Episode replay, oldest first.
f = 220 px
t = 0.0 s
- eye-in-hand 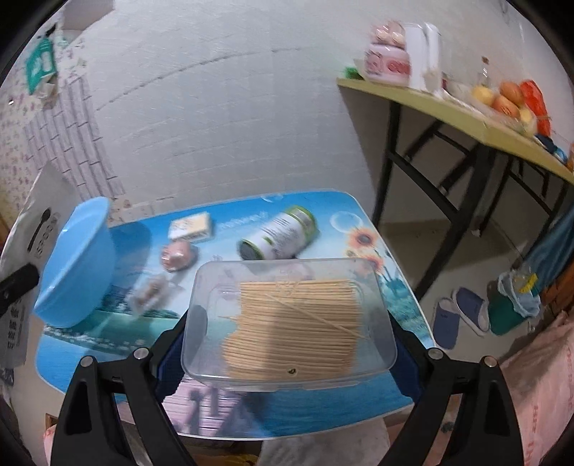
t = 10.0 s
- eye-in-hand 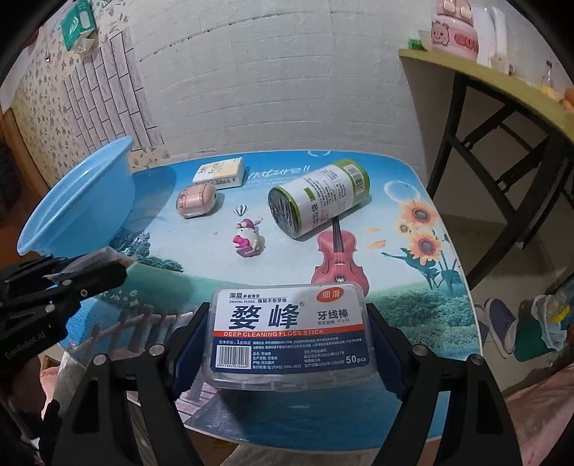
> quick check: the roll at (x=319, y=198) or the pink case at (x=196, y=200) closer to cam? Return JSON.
{"estimate": "roll"}
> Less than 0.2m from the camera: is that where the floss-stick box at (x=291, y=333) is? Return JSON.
{"estimate": true}
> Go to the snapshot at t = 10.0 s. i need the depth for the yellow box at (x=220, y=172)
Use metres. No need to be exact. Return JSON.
{"estimate_m": 0.26}
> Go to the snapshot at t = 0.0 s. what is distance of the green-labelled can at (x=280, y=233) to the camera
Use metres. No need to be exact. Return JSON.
{"estimate_m": 0.24}
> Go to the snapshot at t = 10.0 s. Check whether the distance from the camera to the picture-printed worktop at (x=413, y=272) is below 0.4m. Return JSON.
{"estimate": true}
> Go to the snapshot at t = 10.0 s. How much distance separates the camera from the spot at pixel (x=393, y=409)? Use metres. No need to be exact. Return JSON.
{"estimate_m": 0.10}
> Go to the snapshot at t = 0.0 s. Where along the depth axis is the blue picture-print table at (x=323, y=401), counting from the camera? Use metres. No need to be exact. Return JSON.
{"estimate_m": 0.15}
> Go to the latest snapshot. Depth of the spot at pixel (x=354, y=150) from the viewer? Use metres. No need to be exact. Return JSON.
{"estimate_m": 0.71}
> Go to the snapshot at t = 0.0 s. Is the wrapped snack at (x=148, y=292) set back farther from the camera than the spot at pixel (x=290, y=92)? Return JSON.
{"estimate": false}
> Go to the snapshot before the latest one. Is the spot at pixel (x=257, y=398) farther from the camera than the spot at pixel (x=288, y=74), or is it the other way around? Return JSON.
{"estimate": "spot at pixel (x=288, y=74)"}
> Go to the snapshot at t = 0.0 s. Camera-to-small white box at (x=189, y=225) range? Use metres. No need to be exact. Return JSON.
{"estimate_m": 0.30}
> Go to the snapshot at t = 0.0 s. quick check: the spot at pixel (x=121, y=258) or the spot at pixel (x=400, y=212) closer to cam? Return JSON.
{"estimate": "spot at pixel (x=121, y=258)"}
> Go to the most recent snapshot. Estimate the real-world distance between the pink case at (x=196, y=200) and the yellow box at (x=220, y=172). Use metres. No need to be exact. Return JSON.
{"estimate_m": 0.06}
